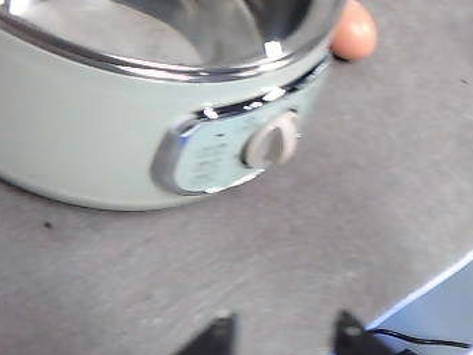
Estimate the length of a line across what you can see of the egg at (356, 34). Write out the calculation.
Real size ~ 4.5 cm
Edges: (346, 59), (367, 10)
Size in pixels = sqrt((367 - 346)**2 + (59 - 10)**2) = 53 px
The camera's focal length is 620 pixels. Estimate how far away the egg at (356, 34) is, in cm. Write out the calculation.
Distance from the camera = focal length * real size / size in pixels = 620 * 4.5 / 53 = 52.6 cm
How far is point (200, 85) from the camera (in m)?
0.28
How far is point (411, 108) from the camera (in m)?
0.52
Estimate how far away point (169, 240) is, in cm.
38.2
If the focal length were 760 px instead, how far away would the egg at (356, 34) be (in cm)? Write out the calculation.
Distance from the camera = focal length * real size / size in pixels = 760 * 4.5 / 53 = 64.5 cm
